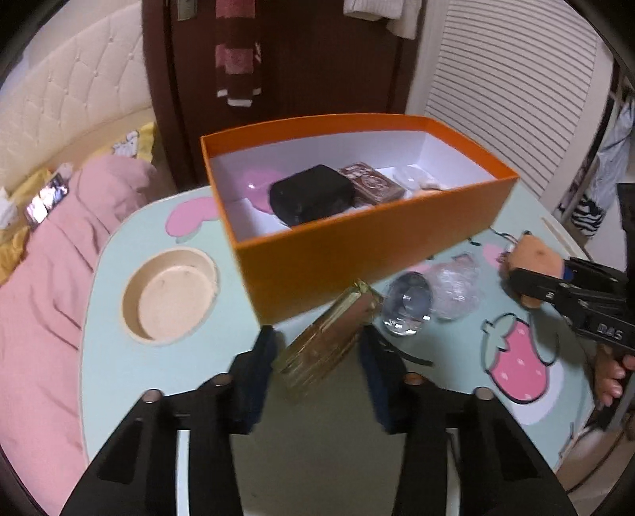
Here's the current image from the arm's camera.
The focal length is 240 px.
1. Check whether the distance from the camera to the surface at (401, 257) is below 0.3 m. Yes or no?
yes
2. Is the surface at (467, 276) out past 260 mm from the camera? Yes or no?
no
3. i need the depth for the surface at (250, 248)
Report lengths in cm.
about 7.9 cm
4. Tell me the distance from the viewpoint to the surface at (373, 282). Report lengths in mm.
about 148 mm
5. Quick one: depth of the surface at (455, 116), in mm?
about 551 mm
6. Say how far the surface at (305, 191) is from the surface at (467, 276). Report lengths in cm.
about 11.8 cm
